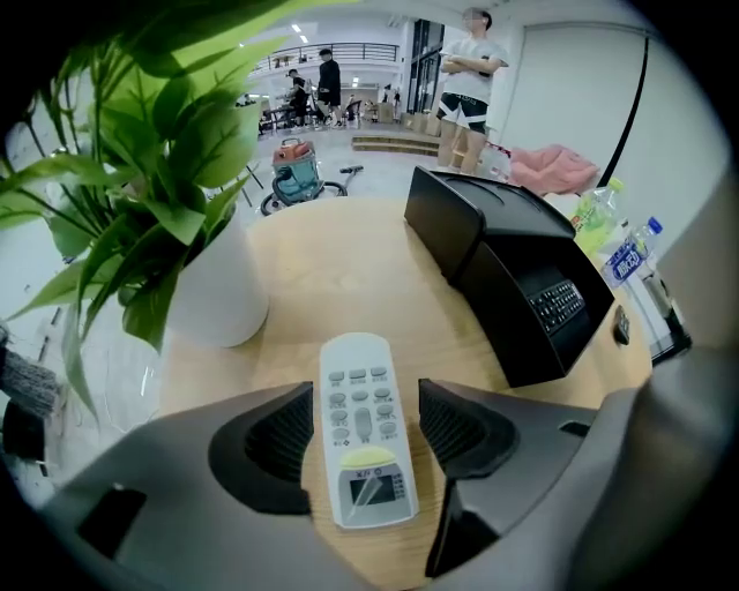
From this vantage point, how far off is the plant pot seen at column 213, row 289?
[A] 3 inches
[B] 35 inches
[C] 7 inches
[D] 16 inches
A
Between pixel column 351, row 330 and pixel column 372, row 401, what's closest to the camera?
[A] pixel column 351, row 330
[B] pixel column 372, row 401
B
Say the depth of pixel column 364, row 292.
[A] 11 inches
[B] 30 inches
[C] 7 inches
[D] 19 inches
C
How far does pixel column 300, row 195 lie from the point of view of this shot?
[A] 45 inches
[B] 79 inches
A
